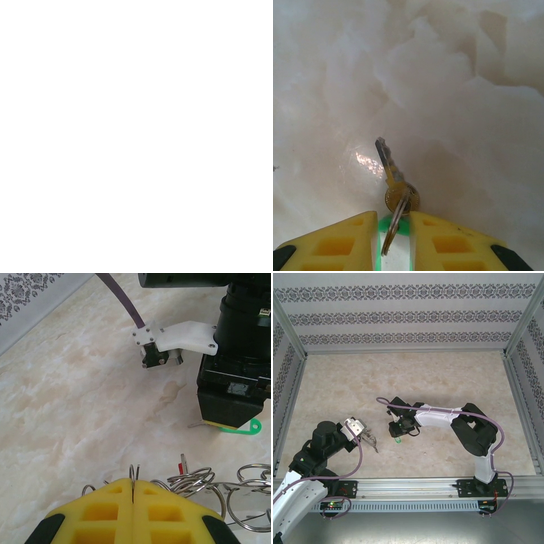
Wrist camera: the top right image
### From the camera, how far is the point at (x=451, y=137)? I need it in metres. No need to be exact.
about 0.09 m

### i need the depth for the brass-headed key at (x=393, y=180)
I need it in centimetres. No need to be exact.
about 10 cm

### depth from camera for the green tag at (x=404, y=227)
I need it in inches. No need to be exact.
about 4 in

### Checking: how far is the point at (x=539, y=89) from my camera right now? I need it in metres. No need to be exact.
about 0.08 m

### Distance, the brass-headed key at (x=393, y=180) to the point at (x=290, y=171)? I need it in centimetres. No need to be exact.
about 6 cm

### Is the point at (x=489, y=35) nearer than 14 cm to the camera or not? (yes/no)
yes

